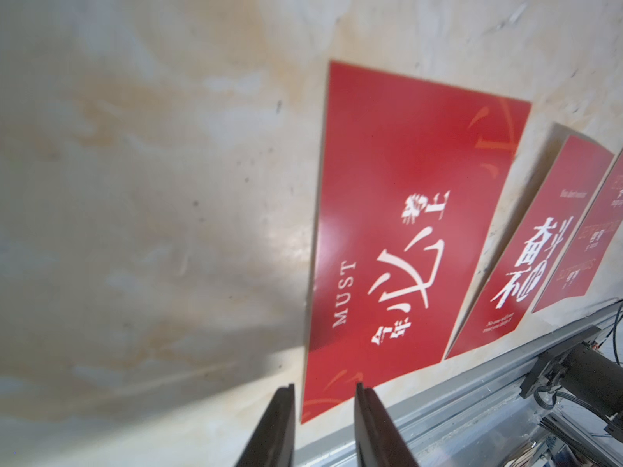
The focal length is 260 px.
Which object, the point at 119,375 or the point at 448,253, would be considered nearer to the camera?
the point at 119,375

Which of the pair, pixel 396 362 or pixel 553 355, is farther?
pixel 553 355

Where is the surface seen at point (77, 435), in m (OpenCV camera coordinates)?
(-0.066, 0.053, 0.073)

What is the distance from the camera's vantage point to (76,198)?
53 millimetres

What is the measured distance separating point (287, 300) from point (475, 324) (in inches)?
5.89

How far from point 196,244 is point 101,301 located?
0.024 meters

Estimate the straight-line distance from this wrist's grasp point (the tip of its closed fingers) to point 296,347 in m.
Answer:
0.017

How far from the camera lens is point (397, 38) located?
0.070 metres

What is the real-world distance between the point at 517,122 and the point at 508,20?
38mm

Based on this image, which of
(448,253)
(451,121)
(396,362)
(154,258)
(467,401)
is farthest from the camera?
(467,401)

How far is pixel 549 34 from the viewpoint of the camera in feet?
0.314

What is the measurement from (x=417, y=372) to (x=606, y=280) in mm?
335

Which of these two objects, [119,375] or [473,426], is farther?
[473,426]

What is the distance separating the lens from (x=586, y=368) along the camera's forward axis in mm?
317

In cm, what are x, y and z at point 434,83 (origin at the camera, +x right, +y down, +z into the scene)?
(3.8, -4.3, 8.2)

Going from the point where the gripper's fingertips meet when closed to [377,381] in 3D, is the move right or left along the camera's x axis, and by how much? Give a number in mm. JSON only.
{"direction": "right", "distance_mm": 36}

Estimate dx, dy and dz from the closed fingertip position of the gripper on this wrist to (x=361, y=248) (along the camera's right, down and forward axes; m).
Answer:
(0.017, -0.049, 0.003)

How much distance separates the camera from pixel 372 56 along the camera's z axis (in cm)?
6.9

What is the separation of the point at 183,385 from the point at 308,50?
9.7cm

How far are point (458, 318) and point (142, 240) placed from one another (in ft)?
0.563

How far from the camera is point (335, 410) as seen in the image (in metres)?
0.136

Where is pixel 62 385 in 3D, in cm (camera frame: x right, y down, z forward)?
(-6.3, 3.6, 6.6)

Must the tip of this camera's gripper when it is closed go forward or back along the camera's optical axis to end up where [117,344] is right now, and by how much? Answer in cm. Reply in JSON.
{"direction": "back", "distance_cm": 2.5}

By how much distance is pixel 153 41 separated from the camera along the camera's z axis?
0.163 ft

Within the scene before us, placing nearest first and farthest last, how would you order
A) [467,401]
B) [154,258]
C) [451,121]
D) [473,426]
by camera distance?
[154,258]
[451,121]
[467,401]
[473,426]

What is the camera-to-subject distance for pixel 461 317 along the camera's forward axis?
0.531 ft

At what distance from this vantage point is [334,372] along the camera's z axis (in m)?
0.120
